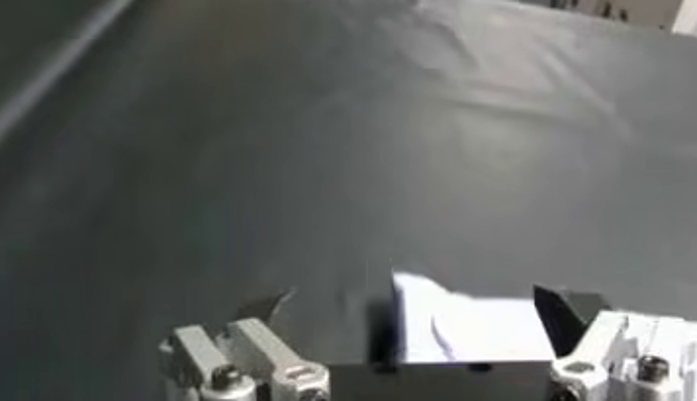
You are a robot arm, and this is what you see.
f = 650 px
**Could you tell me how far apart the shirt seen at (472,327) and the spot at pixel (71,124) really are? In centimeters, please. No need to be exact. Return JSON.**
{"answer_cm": 24}

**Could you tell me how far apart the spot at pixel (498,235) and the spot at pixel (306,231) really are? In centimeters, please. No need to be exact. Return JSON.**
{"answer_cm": 10}

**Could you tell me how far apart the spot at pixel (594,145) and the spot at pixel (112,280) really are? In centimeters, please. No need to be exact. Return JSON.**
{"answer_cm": 30}

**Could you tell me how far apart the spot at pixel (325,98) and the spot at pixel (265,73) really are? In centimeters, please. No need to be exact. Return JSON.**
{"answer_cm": 5}

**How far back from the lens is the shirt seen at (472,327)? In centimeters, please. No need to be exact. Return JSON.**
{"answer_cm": 28}

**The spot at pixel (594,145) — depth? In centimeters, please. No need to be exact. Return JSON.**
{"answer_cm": 41}

